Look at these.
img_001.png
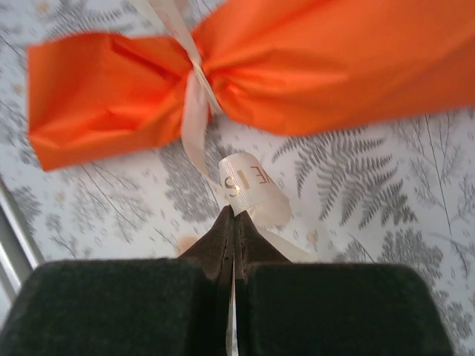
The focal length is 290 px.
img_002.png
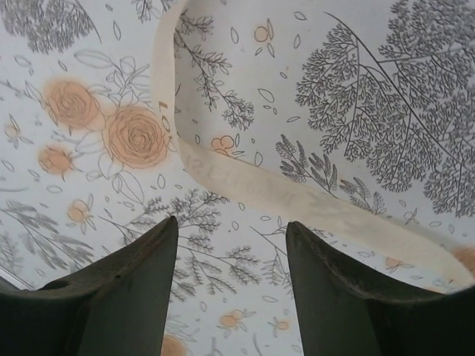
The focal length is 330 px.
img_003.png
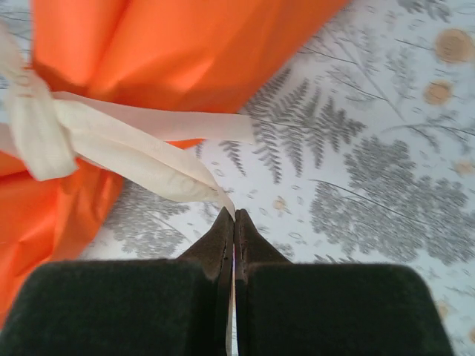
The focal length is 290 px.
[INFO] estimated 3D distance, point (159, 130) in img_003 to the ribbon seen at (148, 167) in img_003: 32 millimeters.
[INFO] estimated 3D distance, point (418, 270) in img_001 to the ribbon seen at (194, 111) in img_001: 250 millimeters.
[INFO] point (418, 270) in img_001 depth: 268 millimeters.
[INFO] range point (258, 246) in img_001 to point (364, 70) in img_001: 178 millimeters.
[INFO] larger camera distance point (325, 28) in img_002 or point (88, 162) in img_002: Point (88, 162) in img_002.
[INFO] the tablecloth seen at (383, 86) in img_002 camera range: 184 millimeters.
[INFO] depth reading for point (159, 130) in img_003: 186 millimeters.
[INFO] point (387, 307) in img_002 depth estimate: 51 millimeters.
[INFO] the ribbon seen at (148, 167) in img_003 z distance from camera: 165 millimeters.
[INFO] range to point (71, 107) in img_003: 176 millimeters.
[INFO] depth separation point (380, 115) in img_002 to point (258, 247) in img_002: 36 millimeters.
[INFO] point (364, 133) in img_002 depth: 194 millimeters.
